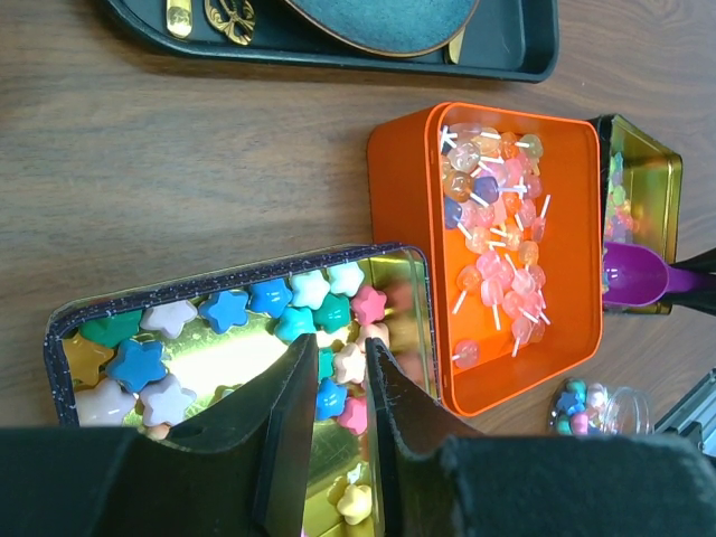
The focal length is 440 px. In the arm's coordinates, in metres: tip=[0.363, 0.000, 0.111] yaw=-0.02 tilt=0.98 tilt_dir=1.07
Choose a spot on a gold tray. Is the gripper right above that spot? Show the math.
Gold tray: pixel (203, 357)
Where the gripper would land: (251, 318)
Offset right in the picture ~ -0.021 m
Offset up in the picture ~ -0.018 m
Picture right, in the arm's axes = (cos(yaw), sin(yaw)) = (cos(-0.02), sin(-0.02)) = (1.000, -0.020)
Picture up, in the arm's axes = (-sin(yaw), cos(yaw)) = (0.020, 1.000)
Move = offset right * picture right + offset up * picture up = -0.021 * (1.000, -0.020) + (-0.018) * (0.020, 1.000) = (-0.021, -0.018) m
Goal = tip + move = (0.363, 0.000) + (-0.021, -0.018) = (0.342, -0.018) m
Length of the move = sqrt((-0.021)**2 + (-0.018)**2) = 0.028 m
Lined up (within 0.02 m)? 0.028 >= 0.02, so no
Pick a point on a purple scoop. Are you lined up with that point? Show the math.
Purple scoop: pixel (640, 276)
Where the gripper would land: (251, 318)
Offset right in the picture ~ 0.372 m
Offset up in the picture ~ 0.018 m
Picture right, in the arm's axes = (cos(yaw), sin(yaw)) = (cos(-0.02), sin(-0.02)) = (1.000, -0.020)
Picture up, in the arm's axes = (-sin(yaw), cos(yaw)) = (0.020, 1.000)
Move = offset right * picture right + offset up * picture up = 0.372 * (1.000, -0.020) + 0.018 * (0.020, 1.000) = (0.372, 0.011) m
Goal = tip + move = (0.363, 0.000) + (0.372, 0.011) = (0.735, 0.011) m
Length of the move = sqrt(0.372**2 + 0.011**2) = 0.372 m
Lined up (within 0.02 m)? 0.372 >= 0.02, so no
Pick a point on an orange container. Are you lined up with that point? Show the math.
Orange container: pixel (404, 151)
Where the gripper would land: (251, 318)
Offset right in the picture ~ 0.082 m
Offset up in the picture ~ 0.092 m
Picture right, in the arm's axes = (cos(yaw), sin(yaw)) = (cos(-0.02), sin(-0.02)) = (1.000, -0.020)
Picture up, in the arm's axes = (-sin(yaw), cos(yaw)) = (0.020, 1.000)
Move = offset right * picture right + offset up * picture up = 0.082 * (1.000, -0.020) + 0.092 * (0.020, 1.000) = (0.084, 0.090) m
Goal = tip + move = (0.363, 0.000) + (0.084, 0.090) = (0.447, 0.090) m
Length of the move = sqrt(0.084**2 + 0.090**2) = 0.123 m
Lined up (within 0.02 m)? 0.123 >= 0.02, so no
